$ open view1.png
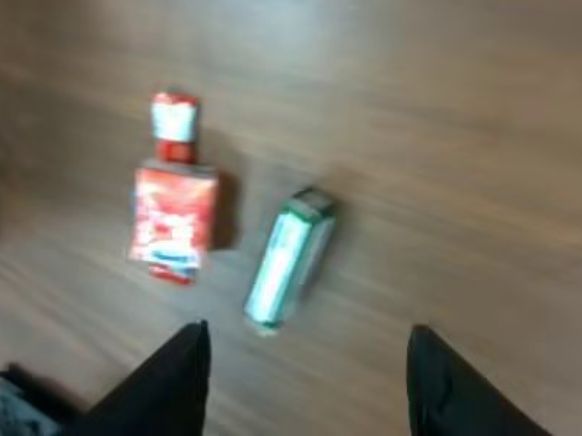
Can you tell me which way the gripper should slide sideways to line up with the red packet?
left
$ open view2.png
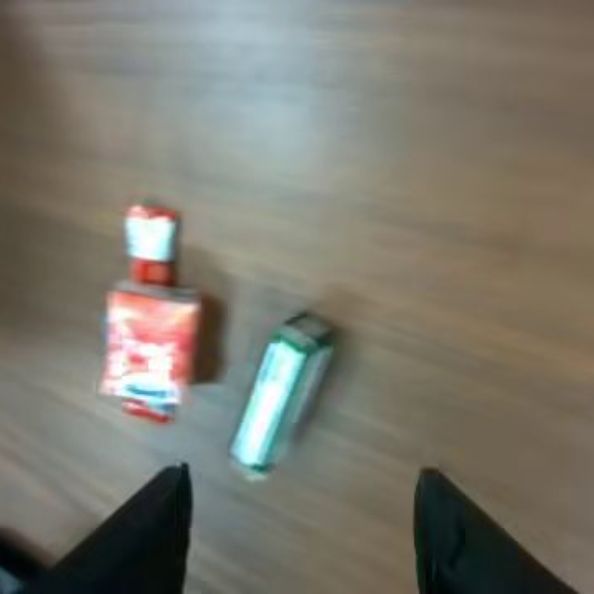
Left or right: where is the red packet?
left
